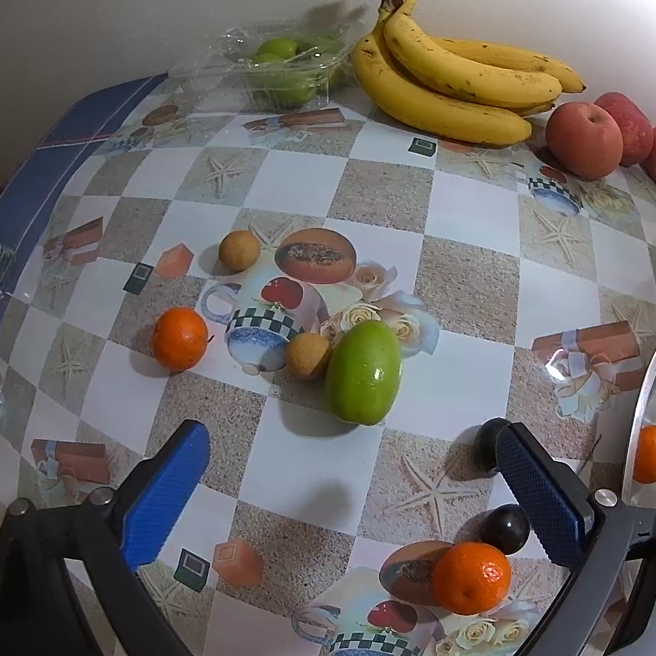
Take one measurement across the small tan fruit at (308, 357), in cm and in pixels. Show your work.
Physical size ≈ 2.4 cm
Endpoints: (308, 332), (308, 379)
Size in pixels = 379 − 332 = 47 px
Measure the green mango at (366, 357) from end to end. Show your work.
Physical size ≈ 5.1 cm
Endpoints: (355, 423), (373, 320)
Size in pixels = √((373 − 355)² + (423 − 320)²) = 105 px
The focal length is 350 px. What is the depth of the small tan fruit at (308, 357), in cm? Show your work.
Depth = focal length × physical size ÷ size in pixels = 350 × 2.4 ÷ 47 = 17.9 cm
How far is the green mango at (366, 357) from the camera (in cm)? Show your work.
Depth = focal length × physical size ÷ size in pixels = 350 × 5.1 ÷ 105 = 17.0 cm
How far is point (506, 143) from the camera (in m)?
0.240
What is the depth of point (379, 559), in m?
0.149
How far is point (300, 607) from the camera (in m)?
0.138
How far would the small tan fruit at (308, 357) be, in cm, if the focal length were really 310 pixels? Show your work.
Depth = focal length × physical size ÷ size in pixels = 310 × 2.4 ÷ 47 = 15.8 cm
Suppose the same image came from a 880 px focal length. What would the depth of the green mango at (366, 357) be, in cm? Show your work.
Depth = focal length × physical size ÷ size in pixels = 880 × 5.1 ÷ 105 = 42.7 cm
